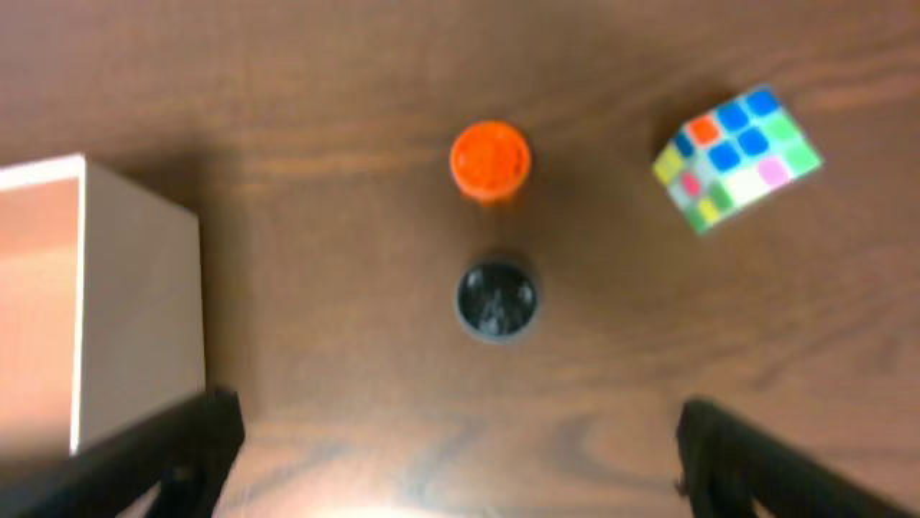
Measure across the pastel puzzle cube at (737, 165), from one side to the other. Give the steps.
Real span ≈ 5.7 cm
Edge pixels: (708, 113), (756, 199)
Apparent span = sqrt((756 - 708)^2 + (199 - 113)^2) = 98 px
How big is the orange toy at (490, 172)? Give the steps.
Real span ≈ 5.6 cm
Edge pixels: (490, 121), (490, 203)
Apparent span = 203 - 121 = 82 px
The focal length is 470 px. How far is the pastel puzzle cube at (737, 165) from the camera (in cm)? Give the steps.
Depth = focal length * real span / apparent span = 470 * 5.7 / 98 = 27.3 cm
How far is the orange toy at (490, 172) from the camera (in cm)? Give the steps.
Depth = focal length * real span / apparent span = 470 * 5.6 / 82 = 32.1 cm
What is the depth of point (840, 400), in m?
0.280
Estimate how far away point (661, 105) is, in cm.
33.3
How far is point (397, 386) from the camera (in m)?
0.299
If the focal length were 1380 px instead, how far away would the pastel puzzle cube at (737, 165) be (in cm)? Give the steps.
Depth = focal length * real span / apparent span = 1380 * 5.7 / 98 = 80.3 cm
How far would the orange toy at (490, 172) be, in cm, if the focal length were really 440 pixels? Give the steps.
Depth = focal length * real span / apparent span = 440 * 5.6 / 82 = 30.0 cm
